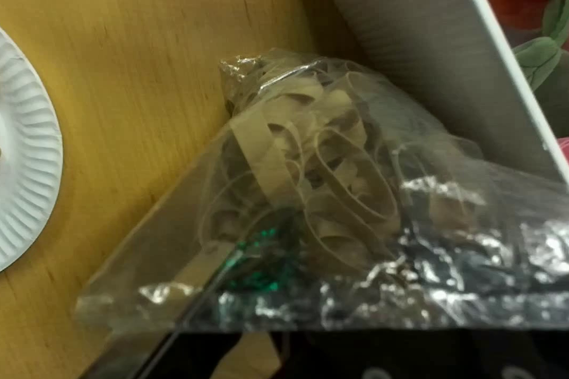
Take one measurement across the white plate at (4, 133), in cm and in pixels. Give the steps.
True span: about 16.5 cm
Edge pixels: (4, 32), (4, 268)
Apparent span = 268 - 32 = 236 px
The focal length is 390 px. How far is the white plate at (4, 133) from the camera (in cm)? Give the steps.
Depth = focal length * true span / apparent span = 390 * 16.5 / 236 = 27.3 cm
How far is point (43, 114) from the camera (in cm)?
26.7
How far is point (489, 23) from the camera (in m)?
0.149
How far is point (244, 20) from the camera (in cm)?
28.3
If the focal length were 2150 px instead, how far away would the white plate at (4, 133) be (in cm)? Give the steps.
Depth = focal length * true span / apparent span = 2150 * 16.5 / 236 = 150.3 cm
